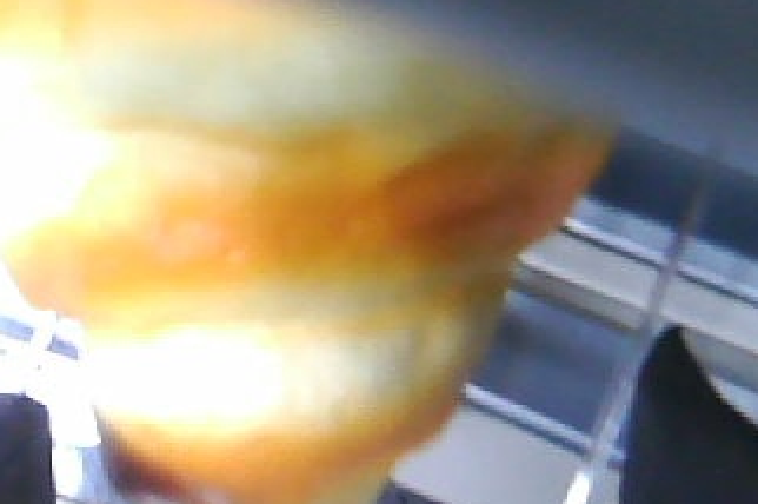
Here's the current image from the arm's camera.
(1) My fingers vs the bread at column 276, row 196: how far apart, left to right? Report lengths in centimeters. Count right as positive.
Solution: -0.6
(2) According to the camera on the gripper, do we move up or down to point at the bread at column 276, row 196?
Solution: up
